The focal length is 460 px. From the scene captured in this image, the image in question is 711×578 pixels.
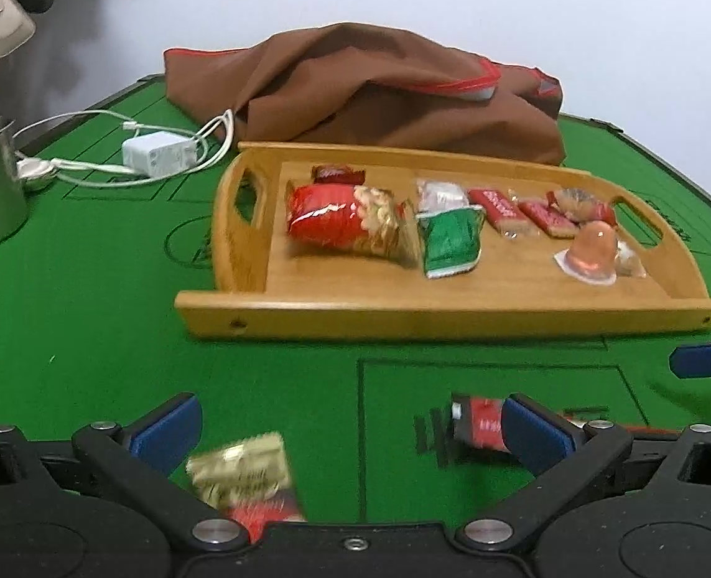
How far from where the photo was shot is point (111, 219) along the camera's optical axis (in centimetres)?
33.8

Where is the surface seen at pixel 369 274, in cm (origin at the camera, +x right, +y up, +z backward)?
(0.9, 0.9, -28.8)

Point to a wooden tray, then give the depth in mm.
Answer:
(244, 315), 225 mm

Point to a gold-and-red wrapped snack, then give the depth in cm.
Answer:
(244,481), 16.6 cm

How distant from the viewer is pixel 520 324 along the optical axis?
0.249 metres

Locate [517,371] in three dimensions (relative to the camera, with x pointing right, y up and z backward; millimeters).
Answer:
(89, -45, -241)

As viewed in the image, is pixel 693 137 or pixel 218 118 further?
pixel 693 137

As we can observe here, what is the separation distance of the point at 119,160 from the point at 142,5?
550mm

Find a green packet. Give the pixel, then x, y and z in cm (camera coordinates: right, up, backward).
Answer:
(451,239), at (6.2, 3.2, -29.2)

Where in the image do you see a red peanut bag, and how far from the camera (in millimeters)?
[344,218], 281 millimeters

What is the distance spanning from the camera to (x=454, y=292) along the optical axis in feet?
0.924

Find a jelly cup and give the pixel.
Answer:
[593,260]

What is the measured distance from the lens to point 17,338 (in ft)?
0.715

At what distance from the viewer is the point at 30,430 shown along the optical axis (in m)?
0.172

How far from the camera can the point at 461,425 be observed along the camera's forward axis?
0.187m

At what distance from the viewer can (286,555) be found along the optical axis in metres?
0.055

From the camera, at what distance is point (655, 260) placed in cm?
32.8

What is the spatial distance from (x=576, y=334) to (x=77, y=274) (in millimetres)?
326

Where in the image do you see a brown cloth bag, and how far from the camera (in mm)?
(376, 84), 411 mm

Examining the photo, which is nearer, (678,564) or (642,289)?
(678,564)

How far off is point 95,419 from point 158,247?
153 mm

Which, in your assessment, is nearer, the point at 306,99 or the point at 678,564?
the point at 678,564

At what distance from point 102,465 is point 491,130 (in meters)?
0.454
